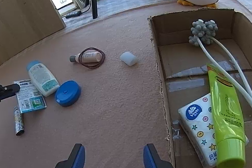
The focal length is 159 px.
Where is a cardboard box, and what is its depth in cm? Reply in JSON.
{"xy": [160, 82], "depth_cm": 15.7}
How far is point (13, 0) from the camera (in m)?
0.36
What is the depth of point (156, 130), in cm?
20.0
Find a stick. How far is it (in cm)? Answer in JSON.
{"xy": [19, 120], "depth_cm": 29.6}
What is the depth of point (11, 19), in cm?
41.5
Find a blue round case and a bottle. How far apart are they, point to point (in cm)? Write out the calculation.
Blue round case: pixel (67, 93), depth ≈ 27.3 cm
Bottle: pixel (42, 79), depth ≈ 30.6 cm
Offset in the image plane ≈ 7.7 cm
Depth offset = 30.6 − 27.3 = 3.3 cm
Distance = √(offset in the image plane² + depth offset²) = √(7.7² + 3.3²) = 8.4 cm
